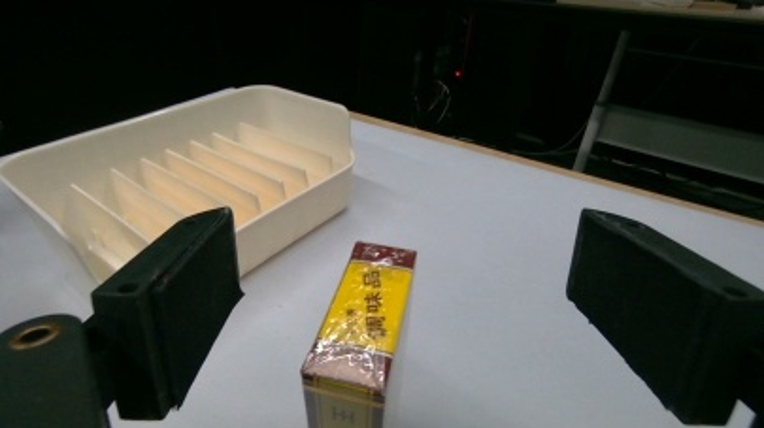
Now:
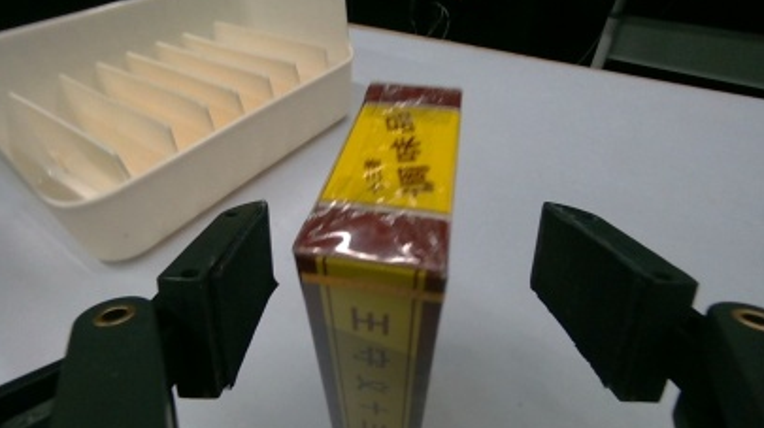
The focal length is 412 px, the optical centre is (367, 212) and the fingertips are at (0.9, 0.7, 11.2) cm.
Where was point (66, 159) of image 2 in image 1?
[105, 236]
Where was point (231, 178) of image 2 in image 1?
[245, 263]
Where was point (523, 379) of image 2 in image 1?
out of view
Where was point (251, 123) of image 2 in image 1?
[265, 221]
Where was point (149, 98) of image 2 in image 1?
[182, 194]
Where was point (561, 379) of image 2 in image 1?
out of view
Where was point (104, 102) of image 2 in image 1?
[143, 194]
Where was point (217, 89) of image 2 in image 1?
[239, 190]
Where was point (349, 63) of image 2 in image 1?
[350, 167]
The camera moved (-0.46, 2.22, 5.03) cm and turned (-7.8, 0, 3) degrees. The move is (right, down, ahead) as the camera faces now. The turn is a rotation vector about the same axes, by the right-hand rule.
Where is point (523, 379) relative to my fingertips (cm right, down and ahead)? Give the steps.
Same point in image 1: out of view, so can't triangulate
Estimated depth ~ 16.9 cm
Right of the camera = (x - centre x) * depth / focal length = (523 - 367) * 16.9 / 412 = 6.4 cm
Down from the camera = (y - centre y) * depth / focal length = (379 - 212) * 16.9 / 412 = 6.9 cm
Offset = (right, down, depth) - fingertips = (6.4, 6.9, 16.9) - (0.9, 0.7, 11.2) = (5.5, 6.2, 5.7) cm
Would the fingertips close on that exact spot? no
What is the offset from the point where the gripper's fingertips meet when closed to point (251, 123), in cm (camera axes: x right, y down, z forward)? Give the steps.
Same point in image 1: (265, 221)
Lens distortion: small
Corrected for the turn = (265, 221) rotated by (7.8, 0, -3) degrees = (264, 170)
Shift in y = 170 - 123 = 47 px
Pixels from centre = 170 - 212 = -42 px
Depth = (focal length * move down - pixels from centre * move ahead) / shift = (412 * 2.22 - (-42) * 5.03) / 47 = (914.64 - (-211.26)) / 47 = 1125.9 / 47 = 24.0 cm
Right of the camera = (x - centre x) * depth / focal length = (251 - 367) * 24.0 / 412 = -6.8 cm
Down from the camera = (y - centre y) * depth / focal length = (123 - 212) * 24.0 / 412 = -5.2 cm
Offset = (right, down, depth) - fingertips = (-6.8, -5.2, 24.0) - (0.9, 0.7, 11.2) = (-7.7, -5.9, 12.8) cm
Would the fingertips close on that exact spot? no
